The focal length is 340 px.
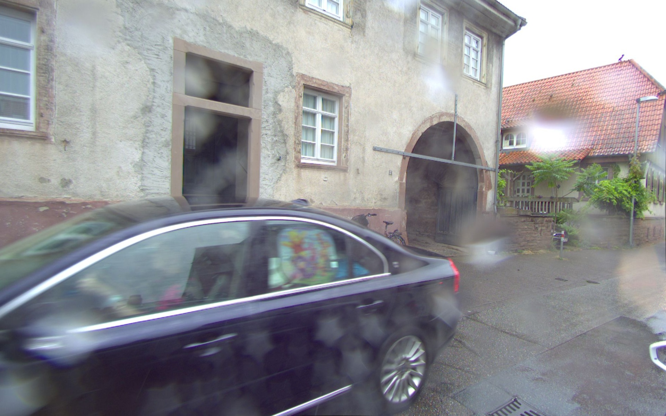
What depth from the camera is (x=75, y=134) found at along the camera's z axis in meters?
4.58

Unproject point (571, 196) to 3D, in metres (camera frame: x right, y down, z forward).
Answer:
(11.63, -0.69, 16.83)

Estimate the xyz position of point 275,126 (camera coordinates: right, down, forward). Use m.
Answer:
(-1.12, -1.51, 6.33)

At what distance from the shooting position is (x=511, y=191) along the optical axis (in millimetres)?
20478

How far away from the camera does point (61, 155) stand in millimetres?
4480

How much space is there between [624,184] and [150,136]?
1839 centimetres

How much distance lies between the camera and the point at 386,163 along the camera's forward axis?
8.15m

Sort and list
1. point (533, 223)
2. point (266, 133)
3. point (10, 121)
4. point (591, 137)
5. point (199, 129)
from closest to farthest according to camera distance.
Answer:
point (10, 121), point (266, 133), point (199, 129), point (533, 223), point (591, 137)

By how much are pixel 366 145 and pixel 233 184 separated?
123 inches

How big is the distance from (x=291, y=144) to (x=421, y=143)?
7.57m

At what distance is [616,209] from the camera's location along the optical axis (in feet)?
50.4

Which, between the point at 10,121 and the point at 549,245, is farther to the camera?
the point at 549,245

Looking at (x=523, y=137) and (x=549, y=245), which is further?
(x=523, y=137)

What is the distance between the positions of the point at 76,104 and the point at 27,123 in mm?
611

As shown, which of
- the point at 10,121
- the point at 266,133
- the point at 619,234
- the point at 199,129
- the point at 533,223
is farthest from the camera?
the point at 619,234

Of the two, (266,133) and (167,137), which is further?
(266,133)

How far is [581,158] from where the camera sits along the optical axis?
17520 mm

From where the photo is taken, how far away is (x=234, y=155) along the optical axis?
765 centimetres

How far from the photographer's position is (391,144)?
8.20 metres

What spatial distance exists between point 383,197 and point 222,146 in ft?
12.5

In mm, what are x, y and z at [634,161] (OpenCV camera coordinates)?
(13302, -2115, 15171)

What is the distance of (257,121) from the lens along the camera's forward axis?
6109 millimetres

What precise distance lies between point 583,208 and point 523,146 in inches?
187
